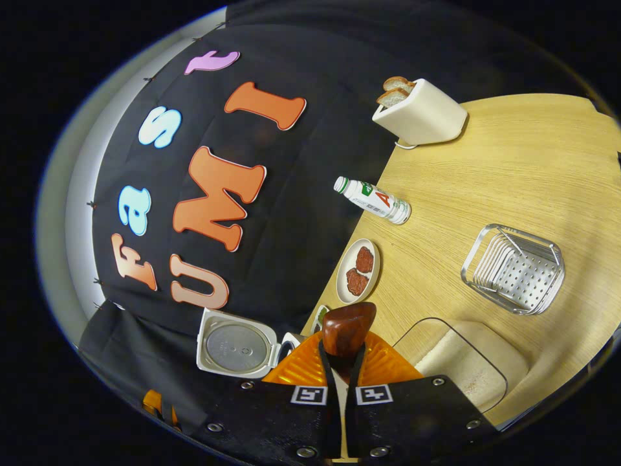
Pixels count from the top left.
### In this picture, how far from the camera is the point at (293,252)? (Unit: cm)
81.5 centimeters.

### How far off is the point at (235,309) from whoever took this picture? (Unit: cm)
89.2 centimeters.

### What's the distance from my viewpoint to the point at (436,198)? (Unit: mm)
372 millimeters.

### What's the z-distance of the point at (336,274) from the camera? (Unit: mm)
770 millimeters.

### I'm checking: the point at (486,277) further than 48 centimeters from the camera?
Nope.

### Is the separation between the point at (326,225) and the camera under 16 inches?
Nope.

